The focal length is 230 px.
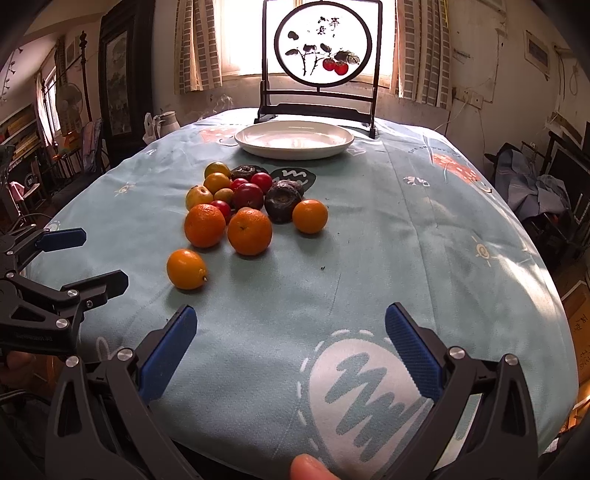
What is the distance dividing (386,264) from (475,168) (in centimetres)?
52.3

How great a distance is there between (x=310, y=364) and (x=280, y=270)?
0.10 m

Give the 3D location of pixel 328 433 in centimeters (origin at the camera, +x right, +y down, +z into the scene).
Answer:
(2.1, 11.2, 9.6)

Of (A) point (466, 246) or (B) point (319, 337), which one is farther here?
(A) point (466, 246)

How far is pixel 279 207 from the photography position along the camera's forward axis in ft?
0.85

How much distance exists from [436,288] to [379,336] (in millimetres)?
81

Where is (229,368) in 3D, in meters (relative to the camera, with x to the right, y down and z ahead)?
(-0.042, 0.085, 0.131)

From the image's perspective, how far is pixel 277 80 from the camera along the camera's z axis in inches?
42.39

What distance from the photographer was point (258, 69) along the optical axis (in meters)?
1.04

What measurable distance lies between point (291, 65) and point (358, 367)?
29.81 inches

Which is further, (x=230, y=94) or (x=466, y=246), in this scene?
(x=230, y=94)

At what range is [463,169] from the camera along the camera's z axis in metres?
0.40

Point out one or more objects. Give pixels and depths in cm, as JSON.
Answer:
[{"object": "white jug", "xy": [166, 124], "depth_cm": 95.2}]

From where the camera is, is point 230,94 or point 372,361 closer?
point 372,361

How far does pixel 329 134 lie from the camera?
19.92 inches

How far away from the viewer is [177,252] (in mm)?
185

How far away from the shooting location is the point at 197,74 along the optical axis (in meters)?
0.99

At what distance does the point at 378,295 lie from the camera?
0.18 meters
